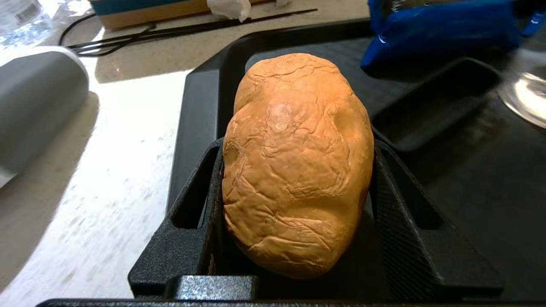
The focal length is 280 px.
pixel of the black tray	[204, 85]
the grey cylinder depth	19 cm.
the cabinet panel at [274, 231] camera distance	Not visible.
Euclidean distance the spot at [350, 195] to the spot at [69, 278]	17 cm.
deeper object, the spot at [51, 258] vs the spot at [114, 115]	The spot at [114, 115].
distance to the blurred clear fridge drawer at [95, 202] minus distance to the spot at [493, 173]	Not in the image.
